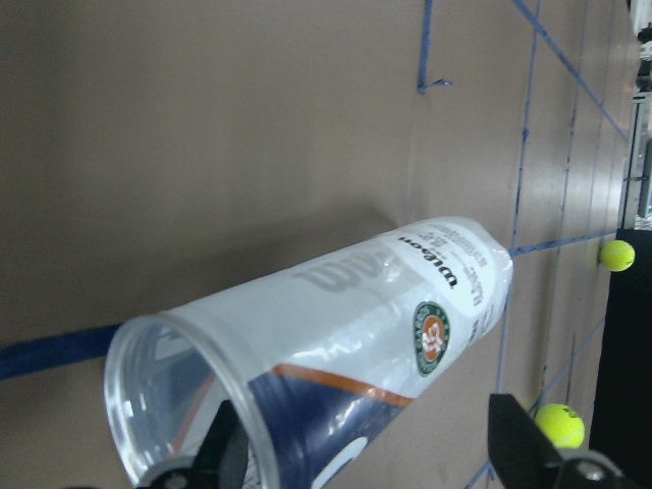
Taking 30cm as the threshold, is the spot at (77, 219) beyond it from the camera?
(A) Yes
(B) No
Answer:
B
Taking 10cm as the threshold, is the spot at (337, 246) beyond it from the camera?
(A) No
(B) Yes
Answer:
B
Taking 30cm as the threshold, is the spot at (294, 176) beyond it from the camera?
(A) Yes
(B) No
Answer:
B
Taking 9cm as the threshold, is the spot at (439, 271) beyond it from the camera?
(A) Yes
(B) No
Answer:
A
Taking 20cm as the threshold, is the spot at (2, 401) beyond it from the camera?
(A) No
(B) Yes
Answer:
A
